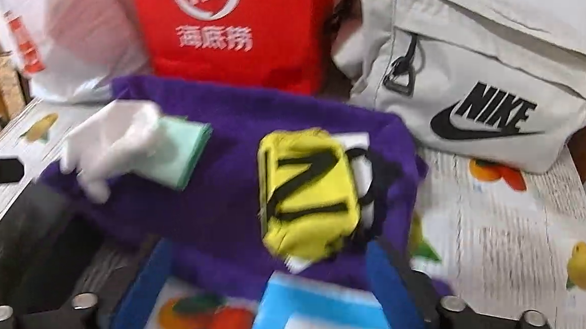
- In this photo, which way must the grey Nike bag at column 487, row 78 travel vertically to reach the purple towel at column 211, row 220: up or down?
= down
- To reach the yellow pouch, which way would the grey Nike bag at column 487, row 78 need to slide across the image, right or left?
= left
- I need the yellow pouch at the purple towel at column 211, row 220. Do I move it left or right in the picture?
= left
